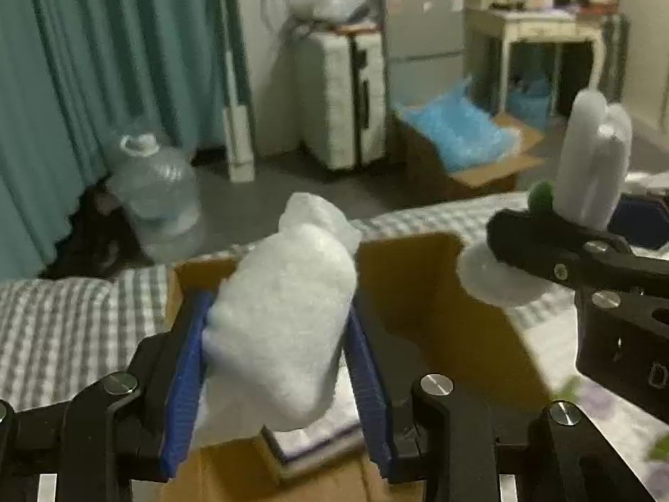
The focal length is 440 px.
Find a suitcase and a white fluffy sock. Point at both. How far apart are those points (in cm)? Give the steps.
Suitcase: at (343, 96), depth ~ 168.1 cm
White fluffy sock: at (287, 317), depth ~ 9.3 cm
Offset in the image plane ~ 48.0 cm
Depth offset = 168.1 - 9.3 = 158.8 cm
Straight-line distance = sqrt(offset in the image plane**2 + depth offset**2) = sqrt(48.0**2 + 158.8**2) = 165.9 cm
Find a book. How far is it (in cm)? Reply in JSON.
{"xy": [314, 443], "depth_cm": 22.9}
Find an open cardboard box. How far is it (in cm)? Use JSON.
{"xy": [429, 303], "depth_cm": 34.2}
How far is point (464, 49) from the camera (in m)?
1.73
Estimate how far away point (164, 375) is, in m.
0.08
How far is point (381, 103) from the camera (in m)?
1.73
